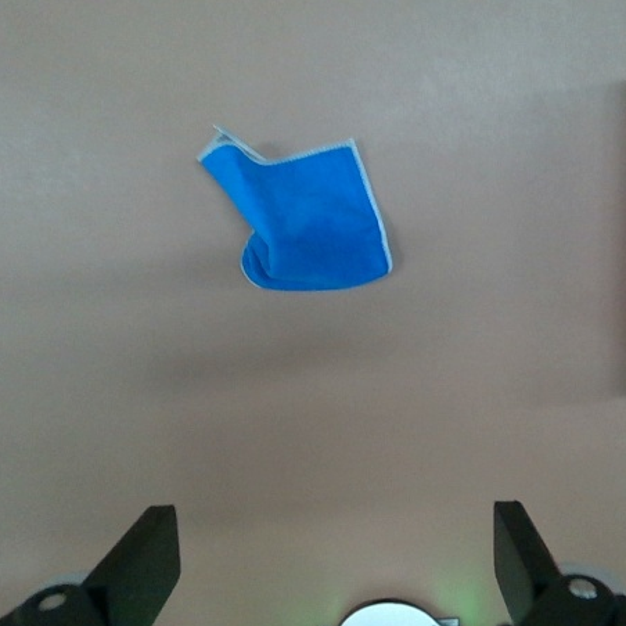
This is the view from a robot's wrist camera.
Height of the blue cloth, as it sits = 0.072 m
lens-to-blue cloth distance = 0.535 m
